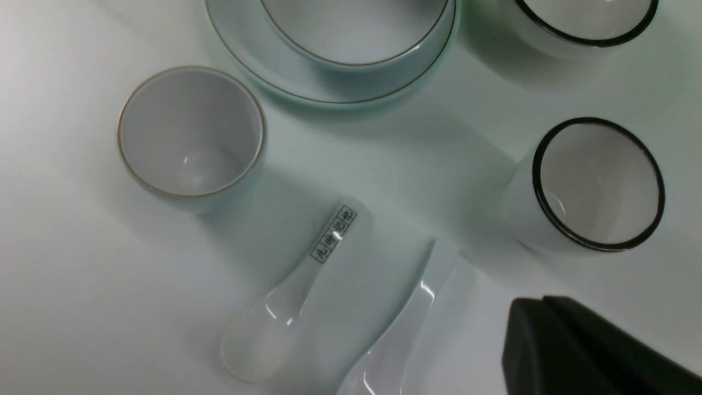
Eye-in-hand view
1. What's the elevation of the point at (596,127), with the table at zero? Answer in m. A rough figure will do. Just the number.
0.08
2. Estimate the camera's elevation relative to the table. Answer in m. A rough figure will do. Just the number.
0.33
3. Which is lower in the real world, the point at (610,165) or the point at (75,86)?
point at (75,86)
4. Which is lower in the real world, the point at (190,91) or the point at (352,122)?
point at (352,122)
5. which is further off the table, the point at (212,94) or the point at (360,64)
point at (212,94)
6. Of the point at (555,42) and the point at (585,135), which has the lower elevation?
point at (555,42)
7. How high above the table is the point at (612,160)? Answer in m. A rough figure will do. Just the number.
0.07
